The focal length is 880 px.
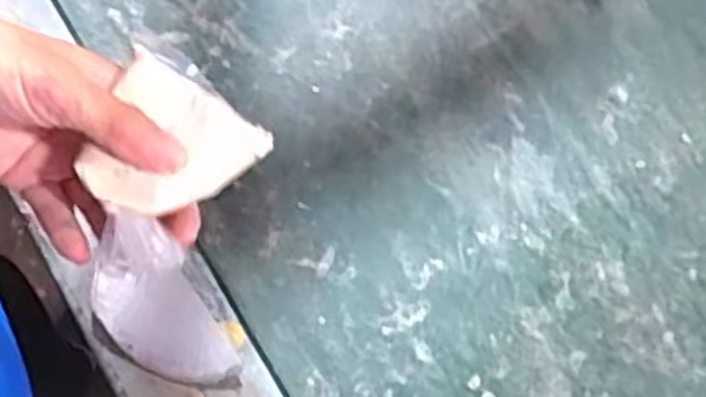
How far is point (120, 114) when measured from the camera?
0.34 metres

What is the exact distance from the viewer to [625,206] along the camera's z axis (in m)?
0.58

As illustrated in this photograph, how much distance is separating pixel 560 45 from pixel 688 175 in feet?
0.40

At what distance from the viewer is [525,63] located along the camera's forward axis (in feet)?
2.02

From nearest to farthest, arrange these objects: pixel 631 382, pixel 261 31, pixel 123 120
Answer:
pixel 123 120
pixel 631 382
pixel 261 31

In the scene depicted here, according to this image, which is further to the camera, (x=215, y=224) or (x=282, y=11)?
(x=282, y=11)

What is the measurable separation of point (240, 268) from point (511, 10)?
0.27 m

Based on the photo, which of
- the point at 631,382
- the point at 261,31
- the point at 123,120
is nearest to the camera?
the point at 123,120

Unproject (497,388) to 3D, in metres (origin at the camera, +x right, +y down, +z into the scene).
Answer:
(0.087, 0.115, 0.530)

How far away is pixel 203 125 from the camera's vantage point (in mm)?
357

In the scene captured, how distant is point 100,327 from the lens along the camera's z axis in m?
0.52

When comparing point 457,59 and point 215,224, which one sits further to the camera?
point 457,59

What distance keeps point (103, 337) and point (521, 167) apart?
0.946 ft

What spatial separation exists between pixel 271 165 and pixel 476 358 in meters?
0.18

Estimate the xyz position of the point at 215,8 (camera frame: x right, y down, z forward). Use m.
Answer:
(-0.096, -0.131, 0.614)

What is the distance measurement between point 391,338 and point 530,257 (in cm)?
10.4

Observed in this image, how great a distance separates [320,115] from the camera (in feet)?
1.94

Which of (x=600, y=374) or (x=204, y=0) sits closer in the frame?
(x=600, y=374)

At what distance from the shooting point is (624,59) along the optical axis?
2.060 ft

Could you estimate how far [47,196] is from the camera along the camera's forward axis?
0.37 metres

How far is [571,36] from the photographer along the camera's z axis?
2.073ft

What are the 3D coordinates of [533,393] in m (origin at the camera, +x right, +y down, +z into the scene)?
(0.108, 0.117, 0.530)

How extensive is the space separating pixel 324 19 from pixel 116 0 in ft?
0.48
